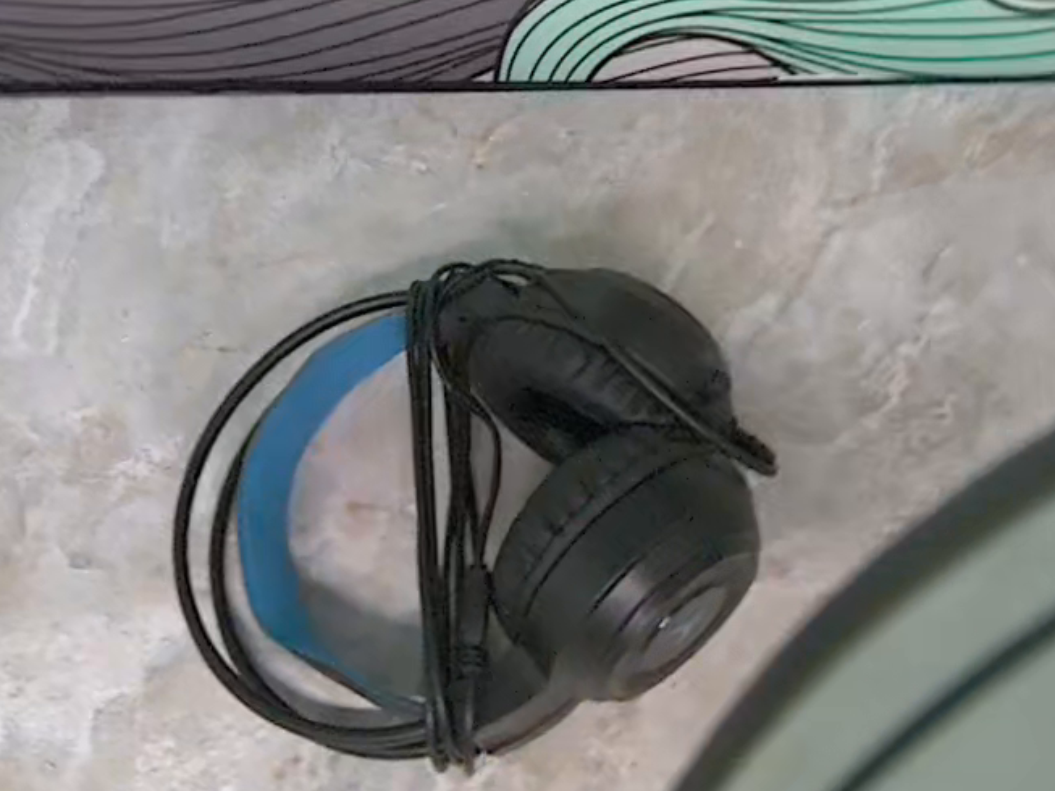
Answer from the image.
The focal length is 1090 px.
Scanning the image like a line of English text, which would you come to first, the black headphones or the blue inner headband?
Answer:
the blue inner headband
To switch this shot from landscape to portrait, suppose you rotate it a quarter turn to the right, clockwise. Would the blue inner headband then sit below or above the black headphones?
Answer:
above
